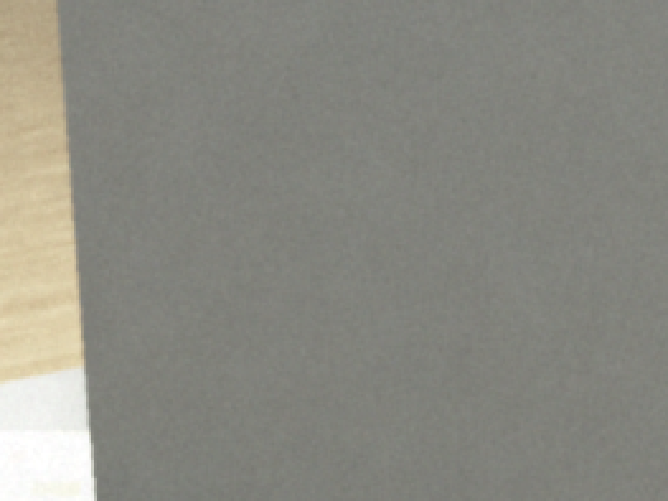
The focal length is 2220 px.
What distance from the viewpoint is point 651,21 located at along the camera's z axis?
79.0 centimetres

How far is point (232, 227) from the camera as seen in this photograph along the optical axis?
0.90 m

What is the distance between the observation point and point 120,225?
925 millimetres

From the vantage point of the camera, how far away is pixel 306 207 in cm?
88.6

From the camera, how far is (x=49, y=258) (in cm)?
275.8

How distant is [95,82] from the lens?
0.89 meters
